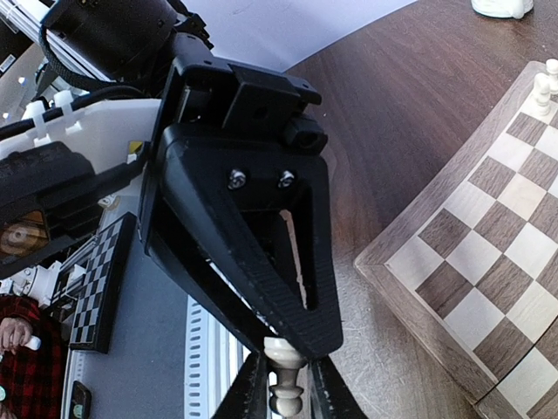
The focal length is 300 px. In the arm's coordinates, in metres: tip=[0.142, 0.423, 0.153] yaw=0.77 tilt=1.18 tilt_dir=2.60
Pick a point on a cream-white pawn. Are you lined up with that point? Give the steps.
Cream-white pawn: pixel (285, 401)
Going straight down, the gripper lands at: (288, 365)
Gap right in the picture ≈ 0.002 m
Gap up in the picture ≈ -0.014 m
Picture right, in the arm's axes = (cos(yaw), sin(yaw)) = (cos(0.77), sin(0.77)) = (0.718, 0.696)
Picture up, in the arm's axes = (-sin(yaw), cos(yaw)) = (-0.696, 0.718)
Move = gap right × picture right + gap up × picture up = 0.002 × (0.718, 0.696) + (-0.014) × (-0.696, 0.718) = (0.011, -0.009) m
Target = tip + move = (0.142, 0.423) + (0.011, -0.009) = (0.153, 0.414) m
Length of the move = √(0.011² + (-0.009)²) = 0.014 m
Lined up (within 0.02 m)? 0.014 < 0.02, so yes
